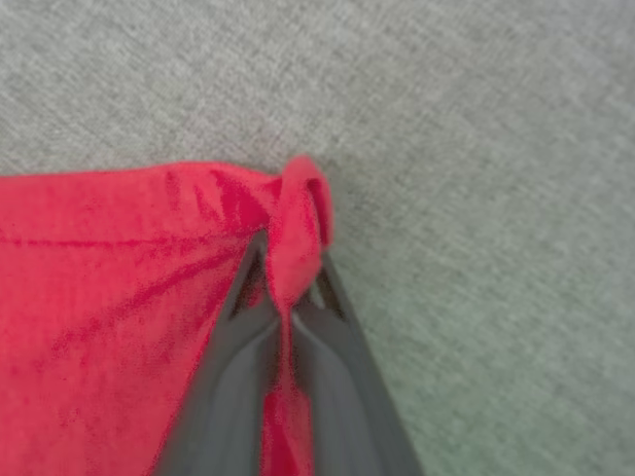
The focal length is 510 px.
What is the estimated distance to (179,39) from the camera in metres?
0.09

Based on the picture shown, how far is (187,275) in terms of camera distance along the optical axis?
9.1 cm

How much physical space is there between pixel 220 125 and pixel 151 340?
0.138ft

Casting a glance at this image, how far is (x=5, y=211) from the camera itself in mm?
86

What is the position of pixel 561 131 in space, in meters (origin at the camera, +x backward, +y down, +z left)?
(-0.100, -0.021, -0.047)

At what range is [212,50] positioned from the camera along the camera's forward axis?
90mm

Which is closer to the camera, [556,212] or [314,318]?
[314,318]

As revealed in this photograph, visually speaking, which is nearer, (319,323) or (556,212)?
(319,323)

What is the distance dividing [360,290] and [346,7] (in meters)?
0.05

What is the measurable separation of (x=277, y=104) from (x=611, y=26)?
0.07 meters

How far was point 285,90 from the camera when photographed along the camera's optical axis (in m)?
0.09

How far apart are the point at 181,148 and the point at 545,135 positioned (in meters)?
0.07

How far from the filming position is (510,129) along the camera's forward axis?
98 millimetres

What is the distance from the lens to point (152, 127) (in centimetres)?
9.0

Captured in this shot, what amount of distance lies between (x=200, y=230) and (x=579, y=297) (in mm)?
74

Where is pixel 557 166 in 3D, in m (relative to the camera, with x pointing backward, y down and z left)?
(-0.100, -0.014, -0.046)

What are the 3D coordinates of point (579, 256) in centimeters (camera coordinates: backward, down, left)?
(-10.1, 0.3, -5.1)

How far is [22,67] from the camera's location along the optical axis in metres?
0.09

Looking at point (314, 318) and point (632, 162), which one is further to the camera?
point (632, 162)

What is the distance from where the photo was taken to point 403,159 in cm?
9.6

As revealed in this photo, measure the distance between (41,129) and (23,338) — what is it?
0.127 feet
